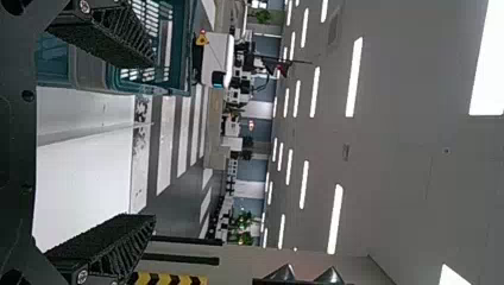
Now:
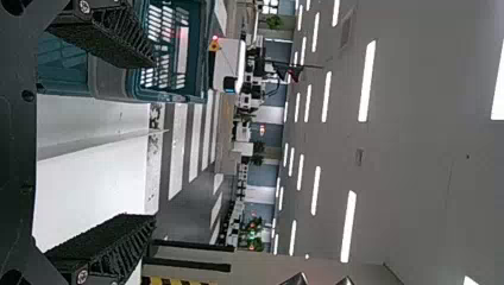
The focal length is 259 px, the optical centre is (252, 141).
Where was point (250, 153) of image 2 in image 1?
[239, 148]
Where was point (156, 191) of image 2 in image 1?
[143, 186]
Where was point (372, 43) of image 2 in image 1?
[359, 40]
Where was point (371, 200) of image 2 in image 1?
[357, 193]
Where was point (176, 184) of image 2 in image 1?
[164, 179]
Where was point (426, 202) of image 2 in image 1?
[408, 195]
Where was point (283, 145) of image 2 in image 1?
[272, 140]
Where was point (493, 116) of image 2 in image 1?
[471, 112]
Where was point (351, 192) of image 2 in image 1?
[338, 187]
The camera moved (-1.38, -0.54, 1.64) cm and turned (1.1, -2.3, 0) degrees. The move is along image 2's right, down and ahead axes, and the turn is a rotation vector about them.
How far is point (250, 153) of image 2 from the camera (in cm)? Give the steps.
Same point in image 1: (239, 148)
Lens distortion: small
Without the rotation = (239, 148) rotated by (-1.1, 2.3, 0) degrees = (249, 153)
Disparity in x = 249 - 250 = -1 px, too small to triangulate
Depth ≈ 1139.0 cm
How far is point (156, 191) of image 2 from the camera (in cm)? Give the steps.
Same point in image 1: (143, 186)
Lens distortion: small
Without the rotation = (143, 186) rotated by (-1.1, 2.3, 0) degrees = (155, 190)
Disparity in x = 155 - 156 = -1 px, too small to triangulate
Depth ≈ 274.4 cm
